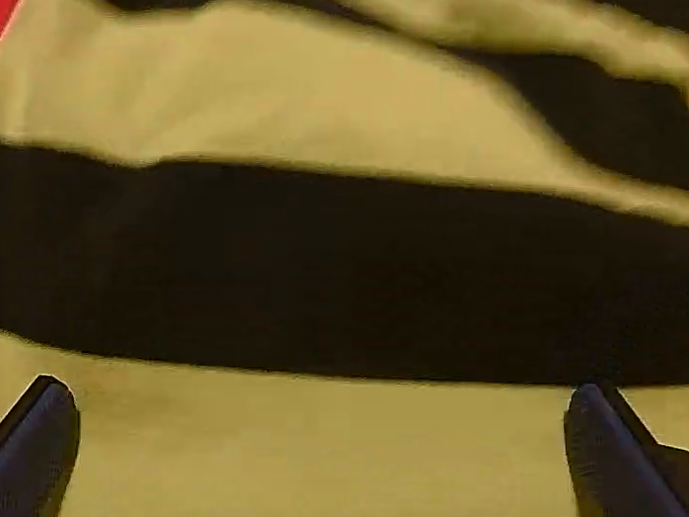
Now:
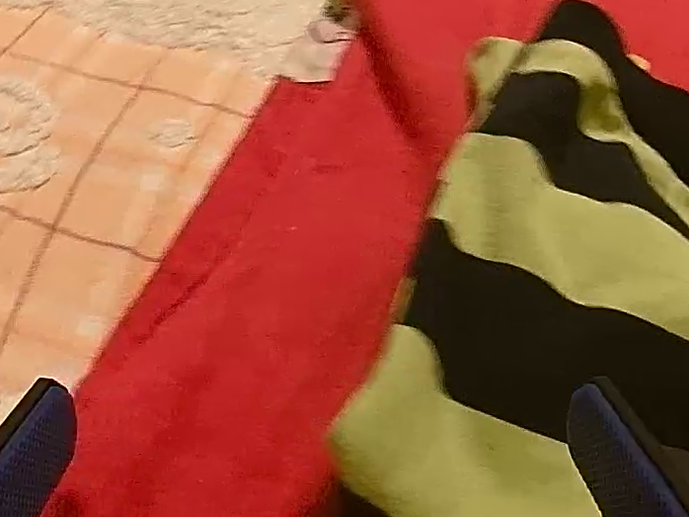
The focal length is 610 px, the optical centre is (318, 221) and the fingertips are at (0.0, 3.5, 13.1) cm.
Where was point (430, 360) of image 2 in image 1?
out of view
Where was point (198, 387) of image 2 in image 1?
out of view
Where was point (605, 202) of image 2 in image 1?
[188, 16]
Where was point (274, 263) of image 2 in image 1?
out of view
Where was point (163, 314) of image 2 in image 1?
out of view
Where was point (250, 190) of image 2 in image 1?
out of view
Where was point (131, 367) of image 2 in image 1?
out of view
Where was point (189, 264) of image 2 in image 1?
out of view
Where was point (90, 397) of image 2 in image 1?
out of view
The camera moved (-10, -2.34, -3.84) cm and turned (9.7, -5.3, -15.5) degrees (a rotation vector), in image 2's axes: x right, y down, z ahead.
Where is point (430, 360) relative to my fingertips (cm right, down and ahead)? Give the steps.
Match in image 1: out of view, so can't triangulate
Estimated depth ≈ 14.7 cm
Right of the camera ≈ 2.8 cm
Down from the camera ≈ 3.5 cm
From the fingertips = (right, down, depth) − fingertips = (2.8, 3.5, 14.7) − (0.0, 3.5, 13.1) = (2.8, 0.0, 1.6) cm
Would the fingertips close on that exact spot? no
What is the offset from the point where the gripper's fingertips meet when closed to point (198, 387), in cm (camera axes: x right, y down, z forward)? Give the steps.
Match in image 1: out of view, so can't triangulate
Estimated depth ≈ 16.3 cm
Right of the camera ≈ -3.3 cm
Down from the camera ≈ 4.6 cm
From the fingertips = (right, down, depth) − fingertips = (-3.3, 4.6, 16.3) − (0.0, 3.5, 13.1) = (-3.3, 1.1, 3.2) cm
Would the fingertips close on that exact spot? no
